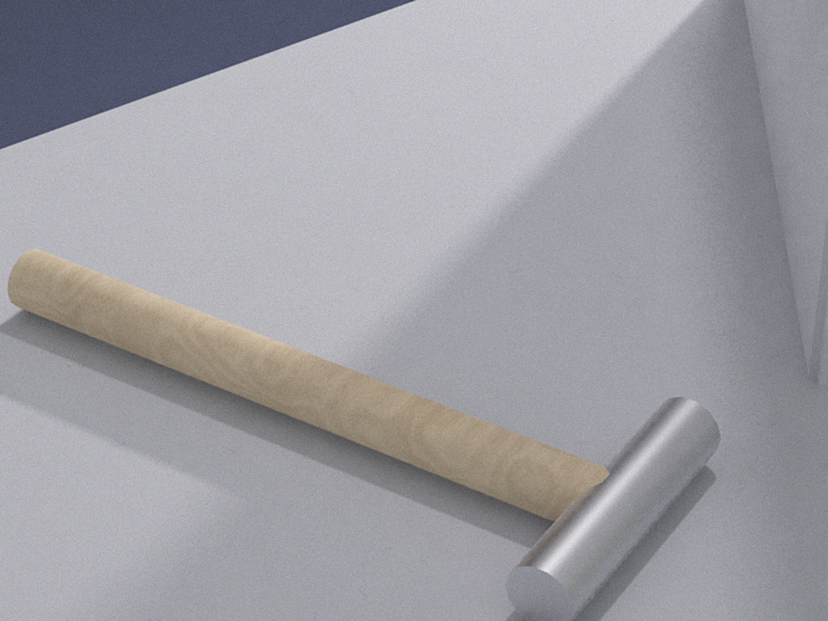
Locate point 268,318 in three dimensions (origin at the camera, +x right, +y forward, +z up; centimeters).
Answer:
(-5.9, 94.5, -0.3)

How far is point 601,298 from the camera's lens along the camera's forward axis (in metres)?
0.955

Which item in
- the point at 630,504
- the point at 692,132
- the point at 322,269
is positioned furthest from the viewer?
the point at 692,132

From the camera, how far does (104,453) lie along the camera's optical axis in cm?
87.5

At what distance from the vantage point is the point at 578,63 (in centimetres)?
111.3

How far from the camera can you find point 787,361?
3.016 feet

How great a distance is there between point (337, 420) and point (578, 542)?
0.389 ft

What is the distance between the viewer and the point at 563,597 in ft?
2.566

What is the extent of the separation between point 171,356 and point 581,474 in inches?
6.95

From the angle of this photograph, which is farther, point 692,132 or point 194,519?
point 692,132

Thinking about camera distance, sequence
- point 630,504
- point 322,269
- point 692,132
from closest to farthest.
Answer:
point 630,504 < point 322,269 < point 692,132

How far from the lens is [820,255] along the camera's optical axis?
2.898 ft

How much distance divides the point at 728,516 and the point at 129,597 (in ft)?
0.711

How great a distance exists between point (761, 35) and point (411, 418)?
1.087 feet

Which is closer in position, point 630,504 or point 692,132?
point 630,504

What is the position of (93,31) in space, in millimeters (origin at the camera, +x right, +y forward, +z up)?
(-419, 3040, 364)

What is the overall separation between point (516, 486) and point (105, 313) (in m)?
0.188

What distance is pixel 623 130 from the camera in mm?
1063

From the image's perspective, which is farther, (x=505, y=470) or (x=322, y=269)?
(x=322, y=269)

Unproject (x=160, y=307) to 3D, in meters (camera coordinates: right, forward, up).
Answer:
(-0.099, 0.908, 0.001)

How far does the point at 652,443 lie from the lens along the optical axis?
2.742ft

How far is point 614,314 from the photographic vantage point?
946 mm

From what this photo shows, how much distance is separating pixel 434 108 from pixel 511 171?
0.211ft
